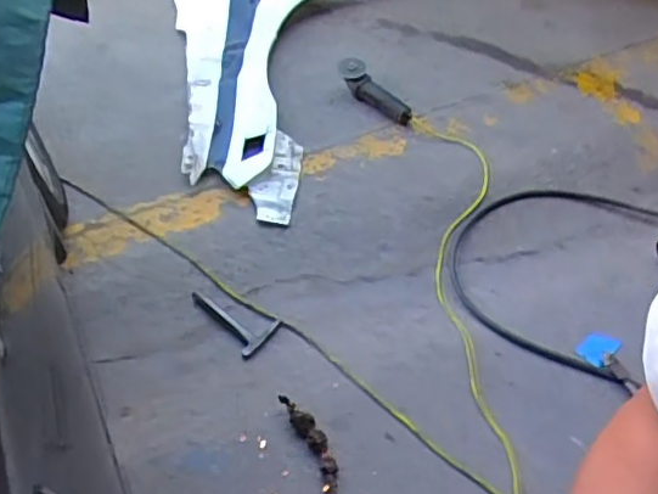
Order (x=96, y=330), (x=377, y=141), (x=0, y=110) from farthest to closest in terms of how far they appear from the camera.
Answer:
(x=377, y=141), (x=96, y=330), (x=0, y=110)

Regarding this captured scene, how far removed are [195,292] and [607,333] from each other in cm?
96.3

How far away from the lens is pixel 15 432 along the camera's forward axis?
1.32m

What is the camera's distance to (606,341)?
152.1cm

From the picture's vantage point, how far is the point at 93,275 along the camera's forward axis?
171.3 centimetres

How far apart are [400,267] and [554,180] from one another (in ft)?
1.69

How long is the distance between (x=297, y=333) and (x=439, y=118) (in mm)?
814

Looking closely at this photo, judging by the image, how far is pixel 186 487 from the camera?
55.30 inches

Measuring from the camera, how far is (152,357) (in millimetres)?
1629

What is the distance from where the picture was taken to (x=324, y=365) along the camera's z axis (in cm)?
155.9

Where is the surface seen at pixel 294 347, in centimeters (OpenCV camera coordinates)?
(-7.7, 22.8, 160.9)

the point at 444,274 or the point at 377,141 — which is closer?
the point at 444,274

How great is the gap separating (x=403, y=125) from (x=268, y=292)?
655mm

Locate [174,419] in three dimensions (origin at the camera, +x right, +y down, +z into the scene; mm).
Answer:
(-324, 362, 1503)

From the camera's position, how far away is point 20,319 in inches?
55.98

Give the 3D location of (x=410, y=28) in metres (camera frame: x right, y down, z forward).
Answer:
(0.250, -0.670, 2.148)

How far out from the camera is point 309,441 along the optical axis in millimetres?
1426

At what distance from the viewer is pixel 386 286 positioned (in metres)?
1.72

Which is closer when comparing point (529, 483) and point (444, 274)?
point (529, 483)

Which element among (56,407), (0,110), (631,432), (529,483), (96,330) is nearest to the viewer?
(631,432)

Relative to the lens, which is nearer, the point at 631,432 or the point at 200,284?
the point at 631,432

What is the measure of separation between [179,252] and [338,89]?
0.69 meters

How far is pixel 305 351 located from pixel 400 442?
0.988 ft
